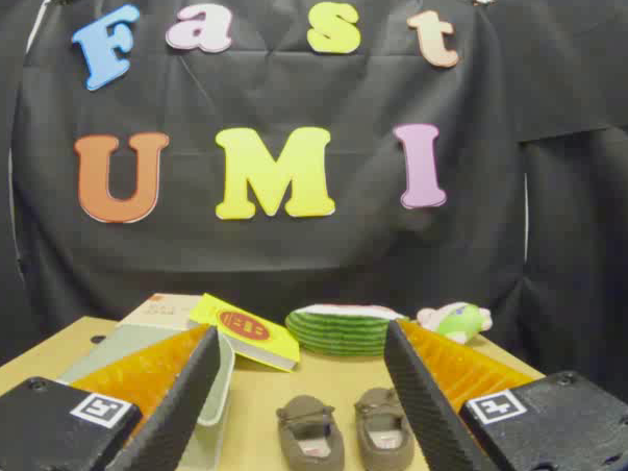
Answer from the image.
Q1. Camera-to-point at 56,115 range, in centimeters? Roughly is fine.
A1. 88 cm

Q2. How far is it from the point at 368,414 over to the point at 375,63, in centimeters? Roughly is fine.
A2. 111 cm

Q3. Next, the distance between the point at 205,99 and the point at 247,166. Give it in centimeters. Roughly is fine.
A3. 29 cm

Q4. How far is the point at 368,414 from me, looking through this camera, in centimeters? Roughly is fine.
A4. 47 cm

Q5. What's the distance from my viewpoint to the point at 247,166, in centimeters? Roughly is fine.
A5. 97 cm

